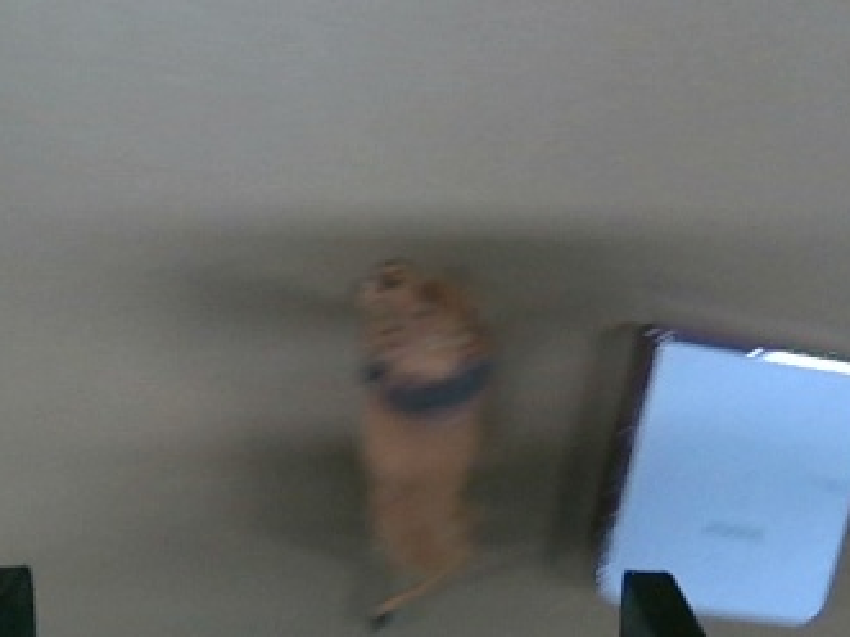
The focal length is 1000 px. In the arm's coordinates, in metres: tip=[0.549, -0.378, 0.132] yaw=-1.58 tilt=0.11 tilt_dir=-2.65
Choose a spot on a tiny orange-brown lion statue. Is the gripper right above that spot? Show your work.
Tiny orange-brown lion statue: at (427, 358)
Spot straight below the gripper: (334, 336)
Error right in the picture ≈ 0.023 m
Error up in the picture ≈ 0.013 m (measured in the arm's xy plane; from this camera angle, the point appears below the landing spot)
Picture right, in the arm's axes = (cos(yaw), sin(yaw)) = (cos(-1.58), sin(-1.58)) = (-0.009, -1.000)
Picture up, in the arm's axes = (-sin(yaw), cos(yaw)) = (1.000, -0.009)
Move = error right × picture right + error up × picture up = 0.023 × (-0.009, -1.000) + 0.013 × (1.000, -0.009) = (0.013, -0.023) m
New position = tip + move = (0.549, -0.378) + (0.013, -0.023) = (0.562, -0.401) m
Length of the move = √(0.013² + (-0.023)²) = 0.026 m
Lined up (within 0.02 m)? 0.026 ≥ 0.02, so no
